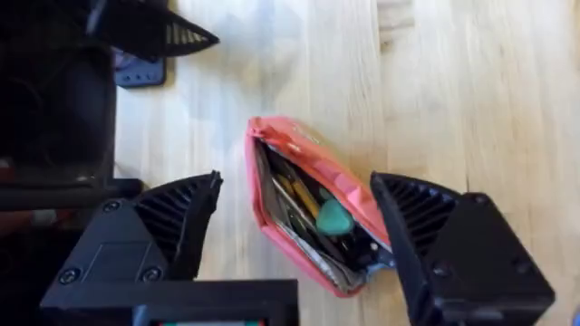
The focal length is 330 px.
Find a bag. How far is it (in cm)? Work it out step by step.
Location: (306, 189)
Edge pixels: (245, 144), (378, 268)
Size in the image = √((378 - 245)² + (268 - 144)²) = 182 px
Physical size ≈ 19.4 cm
Depth = focal length × physical size / size in the image = 330 × 19.4 / 182 = 35.2 cm
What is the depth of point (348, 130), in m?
0.42
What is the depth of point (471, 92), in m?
0.40
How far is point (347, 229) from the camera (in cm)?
36.8
